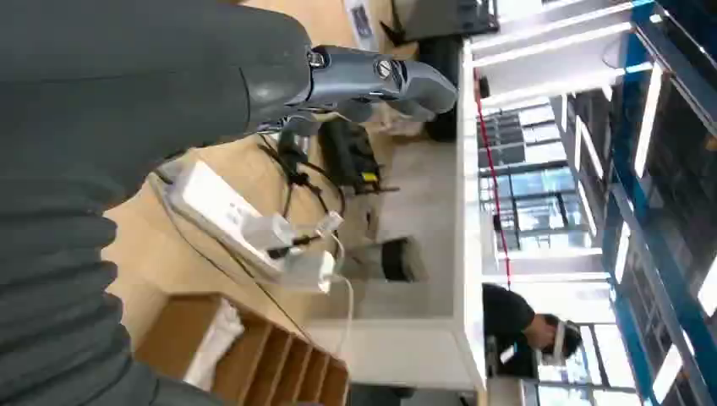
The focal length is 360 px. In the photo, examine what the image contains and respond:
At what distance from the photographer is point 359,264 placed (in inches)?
27.67

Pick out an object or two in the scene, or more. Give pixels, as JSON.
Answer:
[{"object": "cards", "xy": [211, 340]}]

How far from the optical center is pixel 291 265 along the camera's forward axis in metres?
0.447

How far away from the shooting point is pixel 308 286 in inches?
17.09

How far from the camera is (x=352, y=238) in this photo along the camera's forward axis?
72.0 cm

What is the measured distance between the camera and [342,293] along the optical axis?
0.659 metres

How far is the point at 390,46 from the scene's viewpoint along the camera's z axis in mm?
1076
